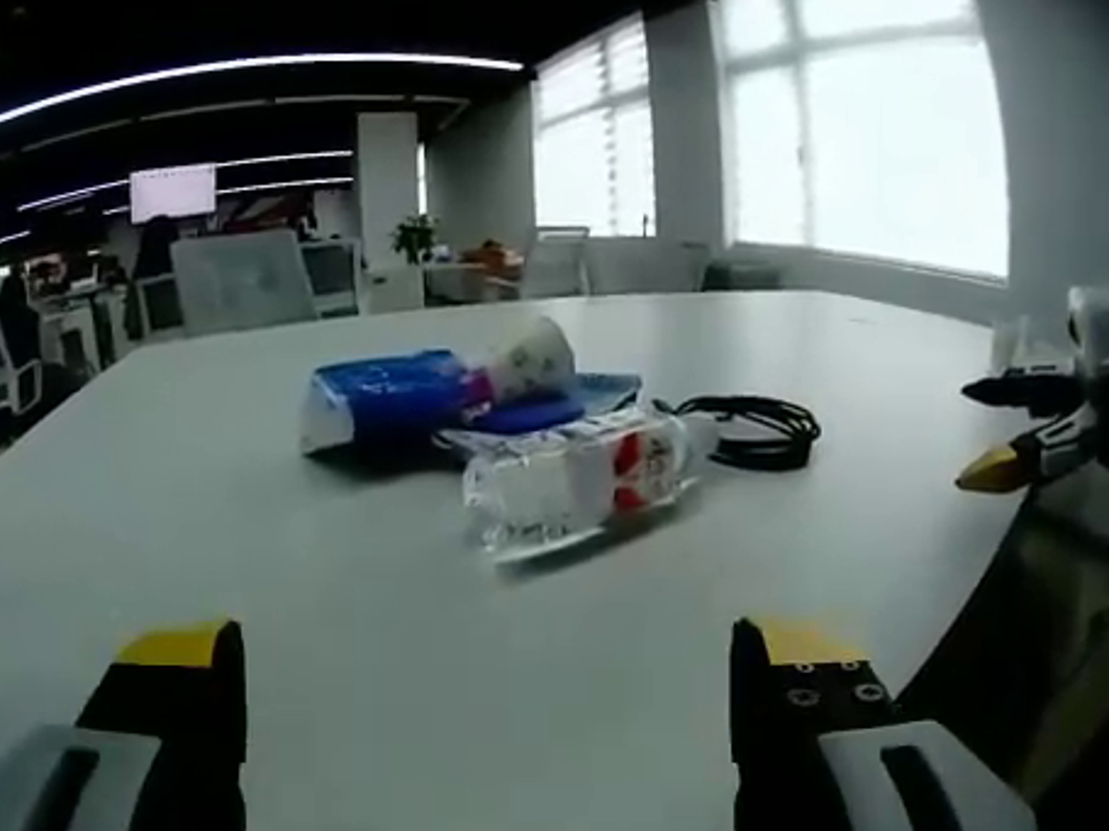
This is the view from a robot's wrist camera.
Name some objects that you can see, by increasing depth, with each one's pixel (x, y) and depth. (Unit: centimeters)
1. clear plastic bottle: [527, 495], 26.2 cm
2. blue plastic package: [391, 398], 35.2 cm
3. black coiled cable: [793, 430], 38.9 cm
4. white paper cup: [542, 361], 45.7 cm
5. blue plastic package: [591, 393], 48.0 cm
6. office chair: [227, 283], 138.9 cm
7. office chair: [617, 264], 208.5 cm
8. office chair: [332, 266], 267.4 cm
9. display screen: [181, 191], 287.1 cm
10. office chair: [554, 266], 297.3 cm
11. green potted plant: [415, 235], 376.9 cm

